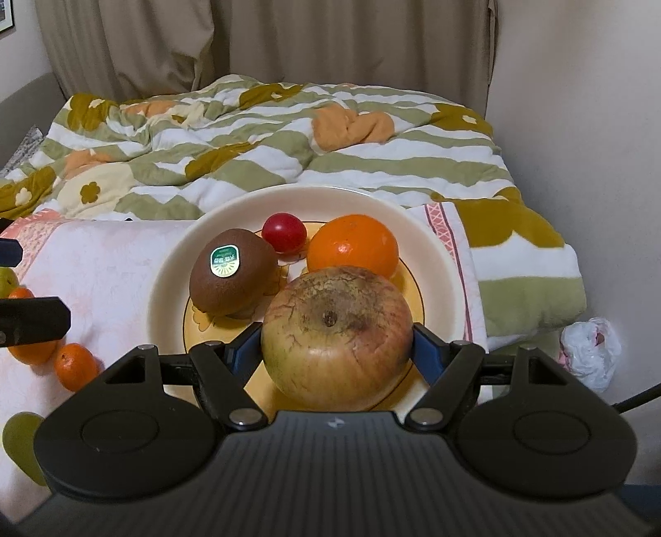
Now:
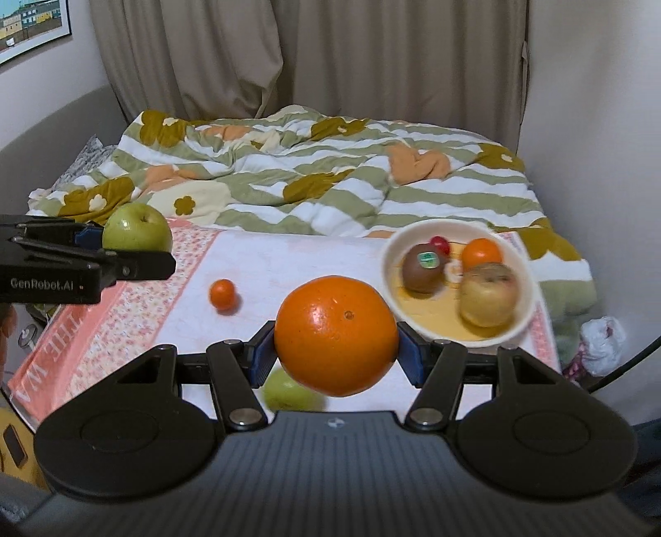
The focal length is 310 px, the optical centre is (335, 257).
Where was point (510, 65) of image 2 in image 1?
[475, 20]
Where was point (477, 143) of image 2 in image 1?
[434, 103]
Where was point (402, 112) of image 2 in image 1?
[350, 76]
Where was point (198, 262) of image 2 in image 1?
[30, 264]
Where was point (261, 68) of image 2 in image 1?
[191, 38]
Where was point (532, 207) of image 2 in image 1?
[497, 174]
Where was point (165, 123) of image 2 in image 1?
[91, 105]
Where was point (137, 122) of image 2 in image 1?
[66, 107]
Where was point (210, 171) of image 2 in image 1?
[126, 151]
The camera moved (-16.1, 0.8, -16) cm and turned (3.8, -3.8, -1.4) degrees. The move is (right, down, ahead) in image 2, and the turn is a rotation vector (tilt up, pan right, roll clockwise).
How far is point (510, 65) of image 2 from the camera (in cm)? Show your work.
Same point in image 1: (475, 20)
Lens distortion: too large to triangulate
Estimated depth ≈ 100.1 cm
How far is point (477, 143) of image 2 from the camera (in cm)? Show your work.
Same point in image 1: (434, 103)
Lens distortion: too large to triangulate
Estimated depth ≈ 105.7 cm
